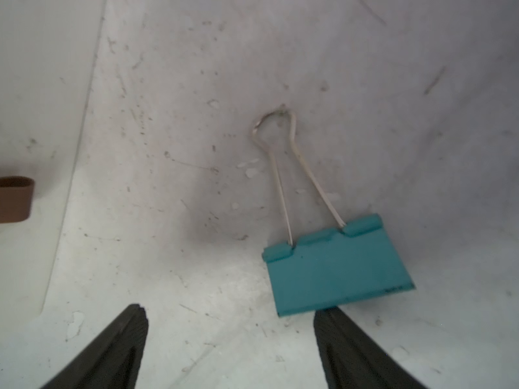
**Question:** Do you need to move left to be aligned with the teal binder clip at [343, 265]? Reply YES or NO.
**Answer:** NO

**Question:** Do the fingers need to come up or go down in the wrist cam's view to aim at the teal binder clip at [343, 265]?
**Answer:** up

